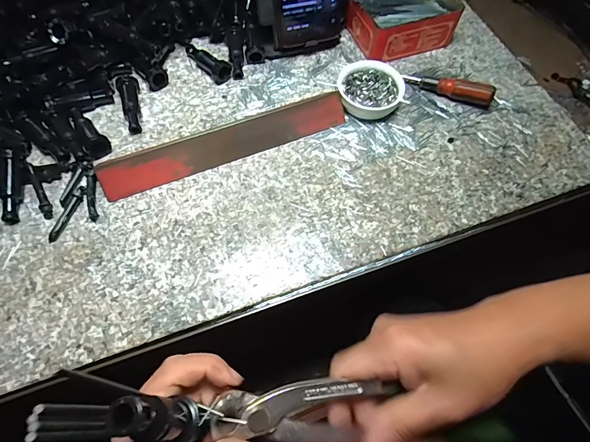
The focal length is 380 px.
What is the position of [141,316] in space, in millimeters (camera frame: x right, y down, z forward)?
(-130, 81, 319)

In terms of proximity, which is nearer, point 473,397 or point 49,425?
point 49,425

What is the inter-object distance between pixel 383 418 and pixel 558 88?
0.51 metres

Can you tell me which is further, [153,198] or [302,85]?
[302,85]

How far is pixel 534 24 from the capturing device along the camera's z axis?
0.56 m

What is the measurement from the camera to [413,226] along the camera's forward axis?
0.37m

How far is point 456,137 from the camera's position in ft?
1.39

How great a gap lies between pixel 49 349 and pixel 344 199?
0.947 ft

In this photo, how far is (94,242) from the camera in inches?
13.72

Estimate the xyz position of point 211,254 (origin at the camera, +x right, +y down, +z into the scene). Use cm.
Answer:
(-7.6, 3.1, 34.6)

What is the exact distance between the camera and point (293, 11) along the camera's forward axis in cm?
43.4

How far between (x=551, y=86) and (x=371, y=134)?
289 mm

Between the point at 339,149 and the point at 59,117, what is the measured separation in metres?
0.30

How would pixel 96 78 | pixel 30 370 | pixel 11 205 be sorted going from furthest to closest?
pixel 96 78 → pixel 11 205 → pixel 30 370

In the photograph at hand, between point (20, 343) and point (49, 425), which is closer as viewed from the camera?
point (49, 425)

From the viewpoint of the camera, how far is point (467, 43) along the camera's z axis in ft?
1.64

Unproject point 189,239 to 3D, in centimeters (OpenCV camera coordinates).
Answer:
(-9.9, 1.7, 35.3)

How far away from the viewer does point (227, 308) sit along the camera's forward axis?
32.4cm

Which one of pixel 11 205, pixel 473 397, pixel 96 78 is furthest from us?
pixel 96 78

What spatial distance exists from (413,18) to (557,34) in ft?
0.83

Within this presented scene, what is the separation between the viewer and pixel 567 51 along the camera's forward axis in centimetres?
52.6

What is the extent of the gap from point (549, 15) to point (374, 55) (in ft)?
1.07

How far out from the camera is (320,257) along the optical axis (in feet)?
1.14
